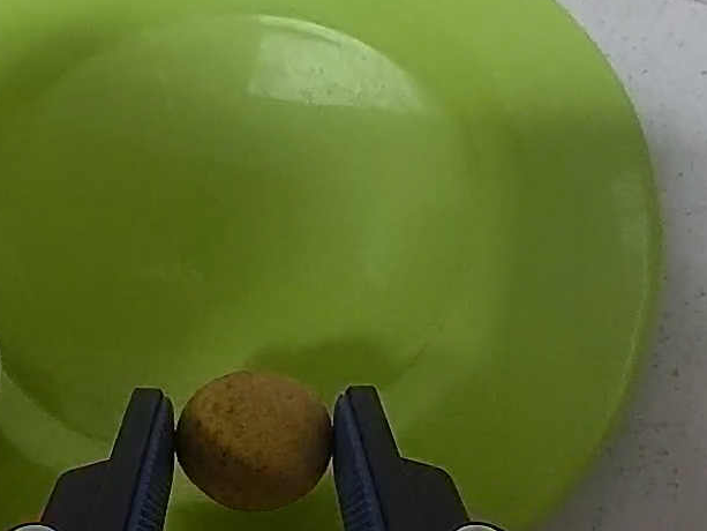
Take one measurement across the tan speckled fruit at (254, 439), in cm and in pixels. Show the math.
Physical size ≈ 2.5 cm
Endpoints: (254, 369), (254, 513)
Apparent size = 513 - 369 = 144 px
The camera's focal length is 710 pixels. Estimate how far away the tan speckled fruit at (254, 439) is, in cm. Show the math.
Distance = focal length * physical size / apparent size = 710 * 2.5 / 144 = 12.3 cm
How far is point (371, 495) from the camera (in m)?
0.088
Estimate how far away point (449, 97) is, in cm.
18.5
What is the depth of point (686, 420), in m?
0.140
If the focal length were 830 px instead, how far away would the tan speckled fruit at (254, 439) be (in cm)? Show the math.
Distance = focal length * physical size / apparent size = 830 * 2.5 / 144 = 14.4 cm
